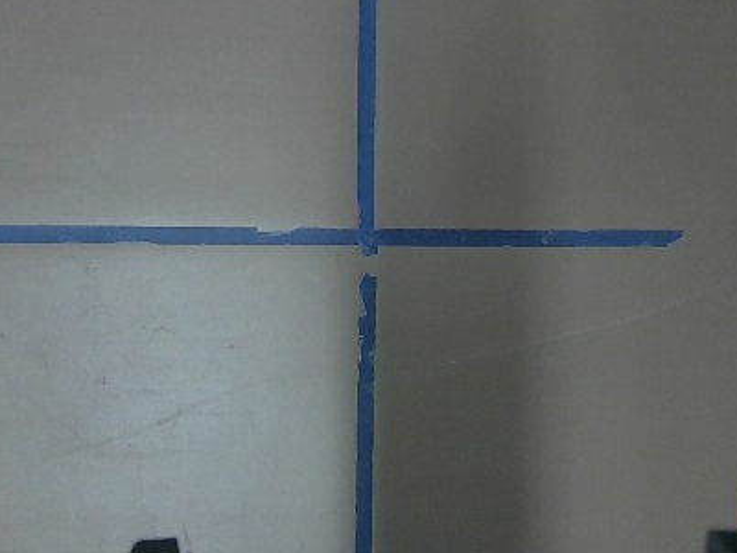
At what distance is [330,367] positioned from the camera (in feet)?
1.654

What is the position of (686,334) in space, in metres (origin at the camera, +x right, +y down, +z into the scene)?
(0.190, 0.035, 0.511)

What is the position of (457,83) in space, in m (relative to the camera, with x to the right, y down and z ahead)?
(0.051, -0.110, 0.482)

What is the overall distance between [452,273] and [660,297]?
12.5cm

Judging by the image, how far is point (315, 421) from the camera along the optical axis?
20.02 inches

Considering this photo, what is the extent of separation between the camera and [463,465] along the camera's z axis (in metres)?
0.517

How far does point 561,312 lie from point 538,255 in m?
0.037

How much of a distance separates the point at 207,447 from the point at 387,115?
22.1 centimetres

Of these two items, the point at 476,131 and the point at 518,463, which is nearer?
the point at 476,131

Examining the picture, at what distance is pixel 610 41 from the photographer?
1.585ft

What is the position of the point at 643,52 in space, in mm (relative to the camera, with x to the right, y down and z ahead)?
(158, -128, 485)

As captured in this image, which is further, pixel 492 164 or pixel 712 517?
pixel 712 517

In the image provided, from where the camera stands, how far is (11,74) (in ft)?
1.543

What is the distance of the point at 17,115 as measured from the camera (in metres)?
0.474

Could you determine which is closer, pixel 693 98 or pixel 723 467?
pixel 693 98

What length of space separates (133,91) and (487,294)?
0.763 feet

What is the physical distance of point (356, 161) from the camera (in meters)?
0.486

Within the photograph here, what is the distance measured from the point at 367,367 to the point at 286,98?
16.3cm

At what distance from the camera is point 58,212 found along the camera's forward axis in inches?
19.02

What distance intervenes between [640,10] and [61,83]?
0.328 m

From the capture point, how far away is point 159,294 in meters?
0.493
